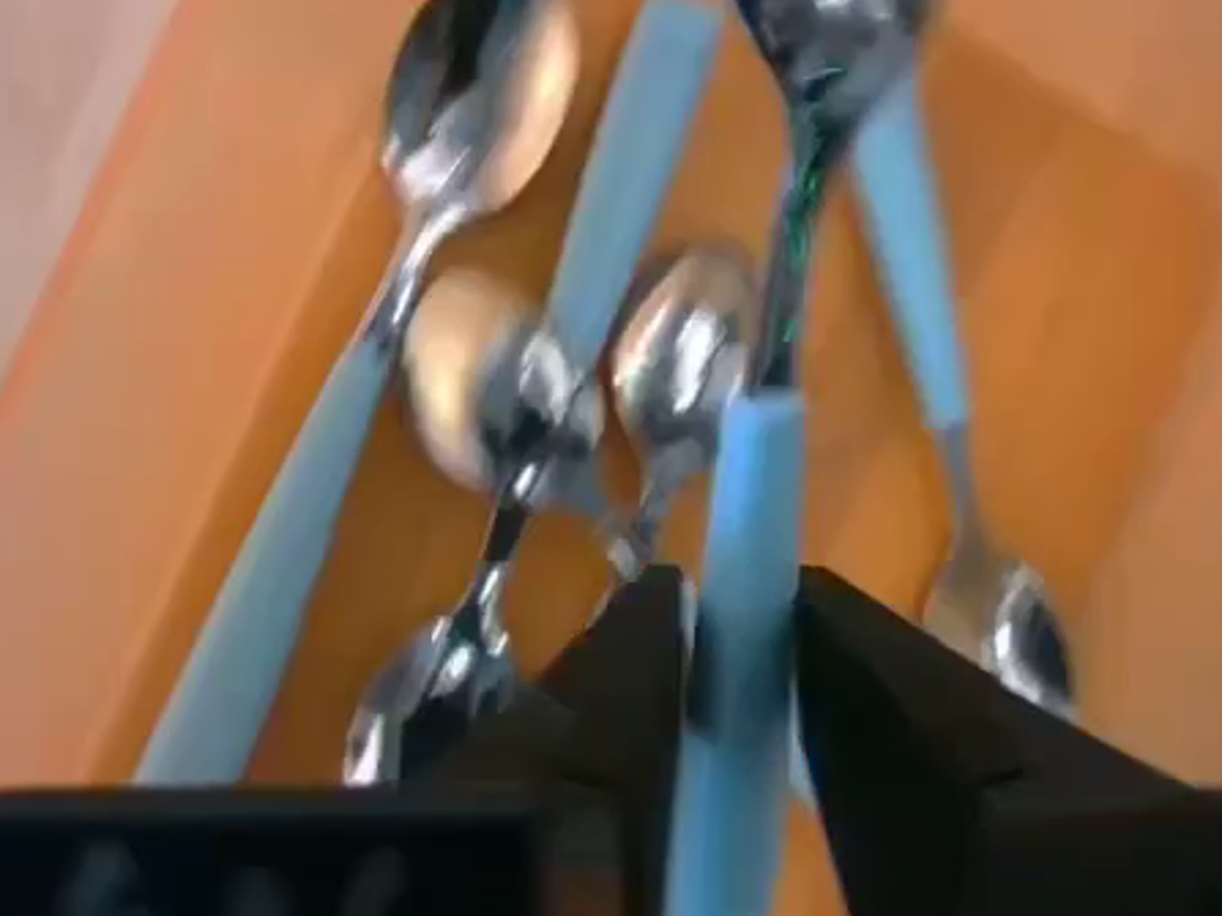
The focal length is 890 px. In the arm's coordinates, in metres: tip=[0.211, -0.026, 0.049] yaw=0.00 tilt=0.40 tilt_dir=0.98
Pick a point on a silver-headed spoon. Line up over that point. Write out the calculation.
Silver-headed spoon: pixel (750, 482)
Spot straight below the gripper: (740, 603)
Error right in the image ≈ -0.002 m
Error up in the image ≈ 0.015 m
Image right, in the arm's axes = (cos(yaw), sin(yaw)) = (cos(0.00), sin(0.00)) = (1.000, 0.000)
Image up, in the arm's axes = (-sin(yaw), cos(yaw)) = (0.000, 1.000)
Move = error right * image right + error up * image up = -0.002 * (1.000, 0.000) + 0.015 * (0.000, 1.000) = (-0.002, 0.015) m
New position = tip + move = (0.211, -0.026) + (-0.002, 0.015) = (0.209, -0.011) m
Length of the move = sqrt((-0.002)^2 + 0.015^2) = 0.015 m
Lined up to begin with (within 0.02 m)? 0.015 < 0.02, so yes
